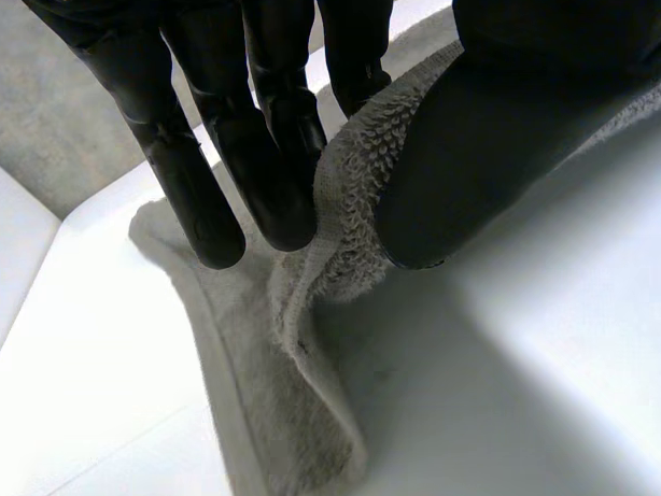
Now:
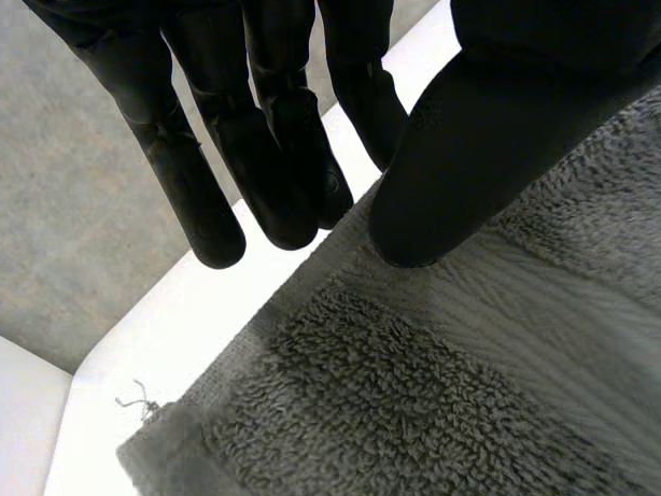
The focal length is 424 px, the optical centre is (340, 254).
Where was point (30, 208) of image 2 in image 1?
[43, 41]
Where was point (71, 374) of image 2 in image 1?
[60, 220]
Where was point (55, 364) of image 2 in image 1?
[47, 206]
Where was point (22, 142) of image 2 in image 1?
out of view
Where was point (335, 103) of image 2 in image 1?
hidden
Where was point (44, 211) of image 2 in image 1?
[57, 49]
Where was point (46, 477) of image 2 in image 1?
[24, 298]
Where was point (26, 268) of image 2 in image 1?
[31, 104]
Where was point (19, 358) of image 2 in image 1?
[13, 191]
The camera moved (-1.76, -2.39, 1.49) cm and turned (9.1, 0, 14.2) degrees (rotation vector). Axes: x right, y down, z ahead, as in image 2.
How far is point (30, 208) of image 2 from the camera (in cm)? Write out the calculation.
Same point in image 1: (43, 41)
Lens distortion: small
Corrected for the turn = (43, 41) rotated by (-9.1, 0, -14.2) degrees = (25, 192)
Shift in y = 192 - 208 = -16 px
Pixels from centre = 192 - 254 = -62 px
Depth = (focal length * move down - pixels from centre * move ahead) / shift = (424 * (-2.39) - (-62) * 1.49) / (-16) = (-1013.36 - (-92.38)) / (-16) = -920.98 / (-16) = 57.6 cm
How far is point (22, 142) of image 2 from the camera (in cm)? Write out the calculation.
Same point in image 1: out of view, so can't triangulate
Depth by eye ≈ 54.2 cm
